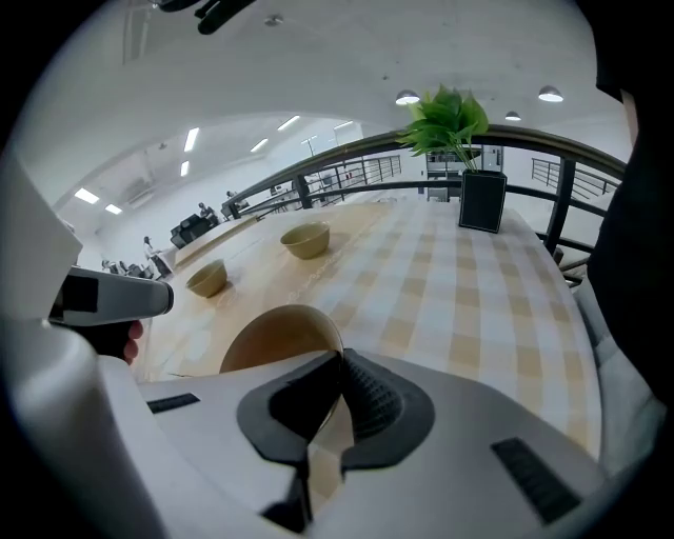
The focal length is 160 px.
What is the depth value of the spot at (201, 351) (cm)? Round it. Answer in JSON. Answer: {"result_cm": 18}
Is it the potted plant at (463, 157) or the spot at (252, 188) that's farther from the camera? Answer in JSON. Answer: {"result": "spot at (252, 188)"}
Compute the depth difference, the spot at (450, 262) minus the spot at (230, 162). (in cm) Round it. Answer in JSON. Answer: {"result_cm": -347}
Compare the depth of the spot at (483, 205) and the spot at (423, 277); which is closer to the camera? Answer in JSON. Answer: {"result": "spot at (423, 277)"}
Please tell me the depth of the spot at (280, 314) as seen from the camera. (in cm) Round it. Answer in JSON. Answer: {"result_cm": 15}
